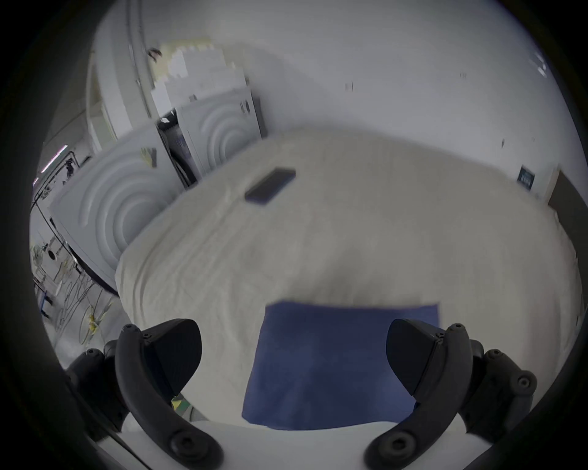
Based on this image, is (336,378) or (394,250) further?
(394,250)

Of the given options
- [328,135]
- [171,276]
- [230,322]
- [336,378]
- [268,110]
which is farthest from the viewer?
[268,110]

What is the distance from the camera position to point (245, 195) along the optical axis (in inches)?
19.27

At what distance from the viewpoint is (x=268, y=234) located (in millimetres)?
363

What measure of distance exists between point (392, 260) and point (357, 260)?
65 mm

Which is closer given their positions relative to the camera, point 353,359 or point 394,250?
point 353,359

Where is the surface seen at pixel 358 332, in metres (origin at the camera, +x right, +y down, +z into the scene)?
(0.086, 0.131, 0.202)

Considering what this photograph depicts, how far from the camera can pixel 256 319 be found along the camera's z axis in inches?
9.62

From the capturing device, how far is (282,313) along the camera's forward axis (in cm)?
23.4

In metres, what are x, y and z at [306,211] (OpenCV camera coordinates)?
(0.028, -0.055, 0.395)

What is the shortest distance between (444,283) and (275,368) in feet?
1.000

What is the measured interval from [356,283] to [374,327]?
3.06 inches

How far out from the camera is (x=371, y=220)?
0.348 meters

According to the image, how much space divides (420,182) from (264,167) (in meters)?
0.535

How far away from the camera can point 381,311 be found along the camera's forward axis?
0.712ft

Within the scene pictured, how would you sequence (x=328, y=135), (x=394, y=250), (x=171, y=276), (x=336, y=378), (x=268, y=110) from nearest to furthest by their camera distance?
(x=336, y=378) < (x=394, y=250) < (x=171, y=276) < (x=328, y=135) < (x=268, y=110)

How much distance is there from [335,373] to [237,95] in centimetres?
121.7

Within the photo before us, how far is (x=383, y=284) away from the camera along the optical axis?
0.822 feet

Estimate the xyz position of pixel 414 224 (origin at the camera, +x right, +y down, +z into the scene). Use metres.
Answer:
(0.261, -0.023, 0.322)

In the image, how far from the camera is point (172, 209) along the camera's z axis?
0.530 metres

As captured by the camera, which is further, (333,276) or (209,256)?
(209,256)

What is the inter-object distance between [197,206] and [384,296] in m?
0.557

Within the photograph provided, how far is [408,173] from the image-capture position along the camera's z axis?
0.467 meters
